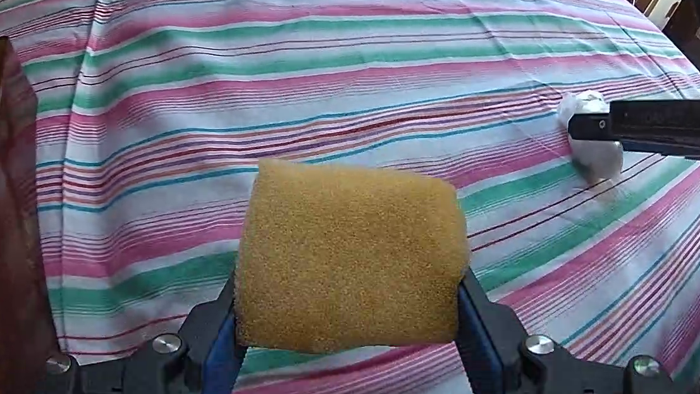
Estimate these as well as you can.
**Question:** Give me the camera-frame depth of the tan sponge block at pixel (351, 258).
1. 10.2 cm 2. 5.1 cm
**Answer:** 1

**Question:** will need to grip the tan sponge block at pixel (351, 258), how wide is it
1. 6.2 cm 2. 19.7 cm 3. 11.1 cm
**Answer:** 1

